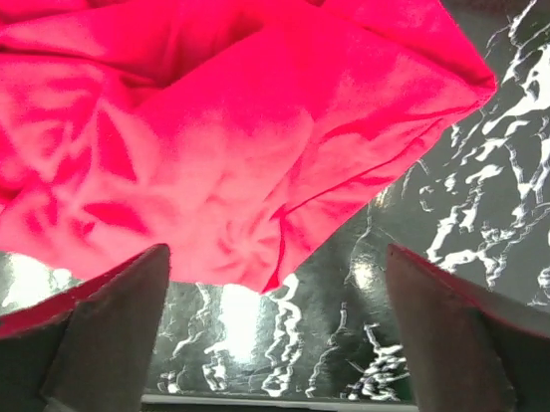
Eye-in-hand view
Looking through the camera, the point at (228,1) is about 196 mm away.
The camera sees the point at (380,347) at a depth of 372 mm.
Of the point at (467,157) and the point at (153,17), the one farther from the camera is the point at (467,157).
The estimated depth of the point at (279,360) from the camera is 379 mm.
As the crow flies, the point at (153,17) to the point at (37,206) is 130 mm.
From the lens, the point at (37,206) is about 232 mm away.
